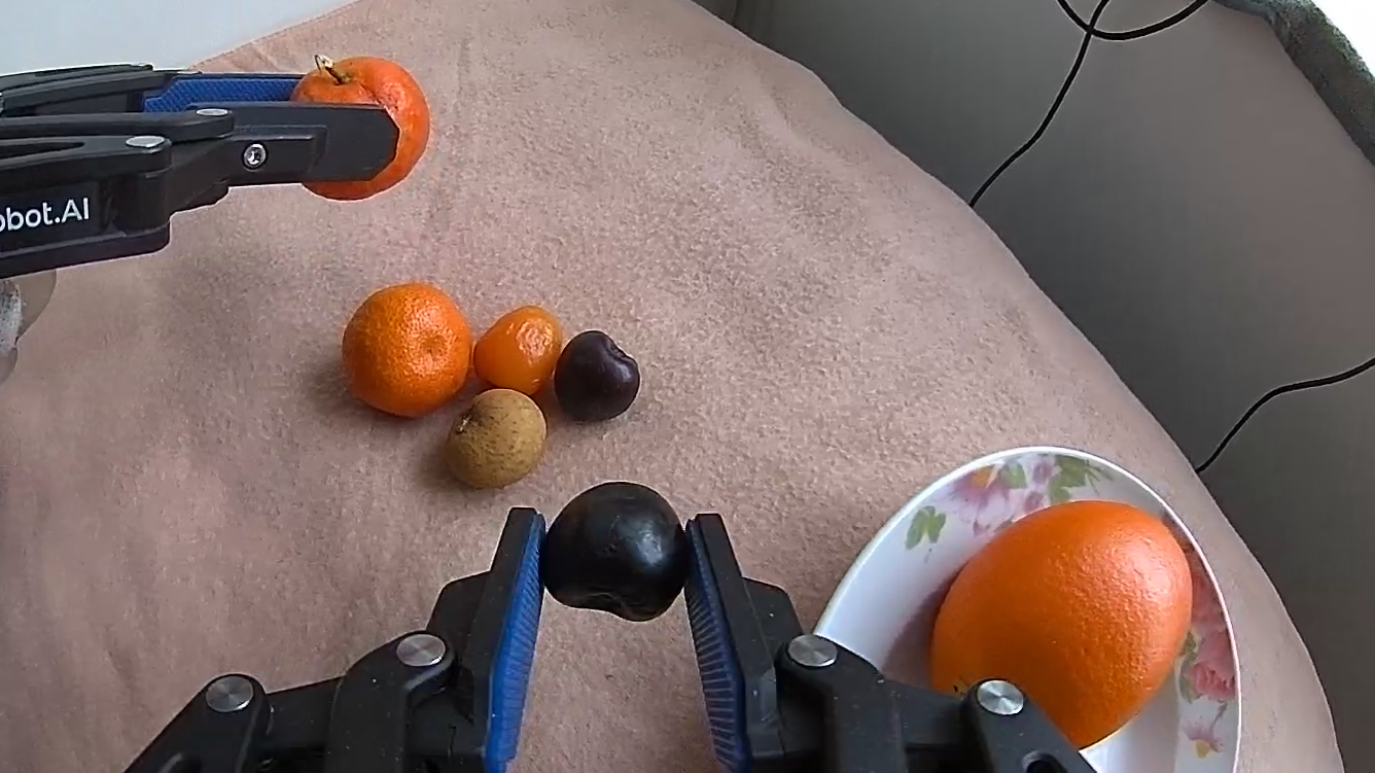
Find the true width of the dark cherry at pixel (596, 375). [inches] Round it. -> 1 inch
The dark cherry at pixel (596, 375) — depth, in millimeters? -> 173 millimeters
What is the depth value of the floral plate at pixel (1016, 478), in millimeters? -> 148 millimeters
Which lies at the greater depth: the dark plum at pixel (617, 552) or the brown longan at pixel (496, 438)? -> the brown longan
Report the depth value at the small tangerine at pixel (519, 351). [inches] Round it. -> 7 inches
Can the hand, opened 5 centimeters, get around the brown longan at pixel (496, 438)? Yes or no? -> yes
